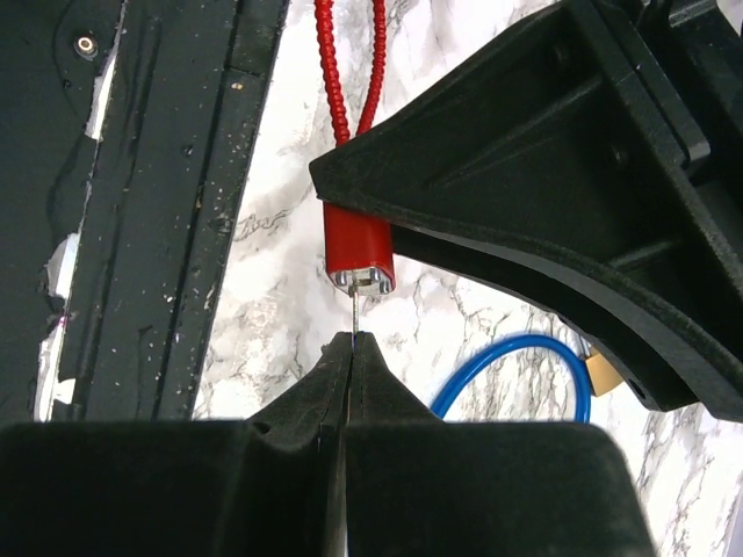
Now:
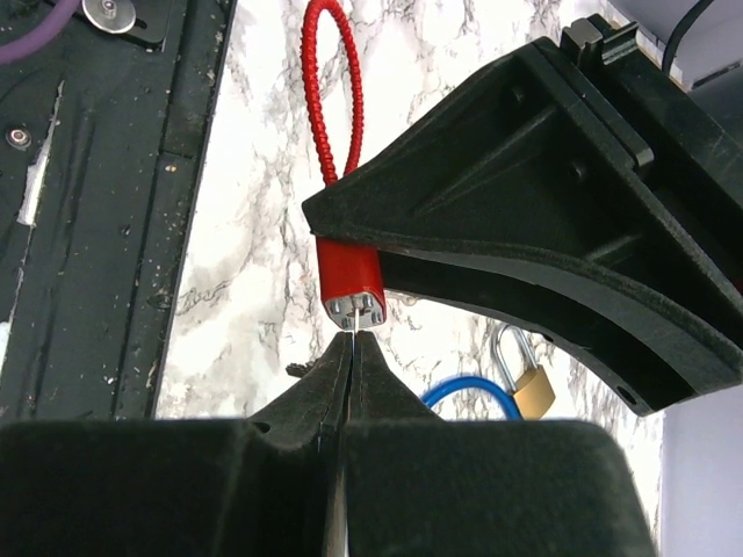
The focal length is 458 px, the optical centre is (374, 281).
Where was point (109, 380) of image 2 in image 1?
[168, 298]
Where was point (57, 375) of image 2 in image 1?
[121, 289]
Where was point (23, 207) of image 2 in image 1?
[91, 119]
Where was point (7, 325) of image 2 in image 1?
[76, 236]
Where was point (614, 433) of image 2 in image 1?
[699, 415]
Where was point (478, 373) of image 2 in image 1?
[549, 332]
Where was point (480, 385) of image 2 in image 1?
[549, 346]
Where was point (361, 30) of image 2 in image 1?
out of view
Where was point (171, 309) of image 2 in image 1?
[231, 234]
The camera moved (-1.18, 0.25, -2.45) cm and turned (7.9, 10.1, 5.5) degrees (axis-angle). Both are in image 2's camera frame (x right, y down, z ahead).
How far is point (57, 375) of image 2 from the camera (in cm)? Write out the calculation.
Match in image 1: (121, 289)
Lens distortion: small
With the camera's turn undone = (121, 289) rotated by (-7.9, -10.1, -5.5) degrees = (3, 390)
Disparity in x = 3 - 57 = -54 px
Pixels from centre = 3 - 374 = -371 px
Depth = (focal length · move right - pixels from centre · move ahead) / disparity = (458 · (-1.18) - (-371) · (-2.45)) / (-54) = (-540.44 - 908.95) / (-54) = -1449.39 / (-54) = 26.8 cm
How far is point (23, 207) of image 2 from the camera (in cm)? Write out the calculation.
Match in image 1: (91, 119)
Lens distortion: small
With the camera's turn undone = (91, 119) rotated by (-7.9, -10.1, -5.5) degrees = (-35, 204)
Disparity in x = -35 - 23 = -58 px
Pixels from centre = -35 - 374 = -409 px
Depth = (focal length · move right - pixels from centre · move ahead) / disparity = (458 · (-1.18) - (-409) · (-2.45)) / (-58) = (-540.44 - 1002.05) / (-58) = -1542.49 / (-58) = 26.6 cm
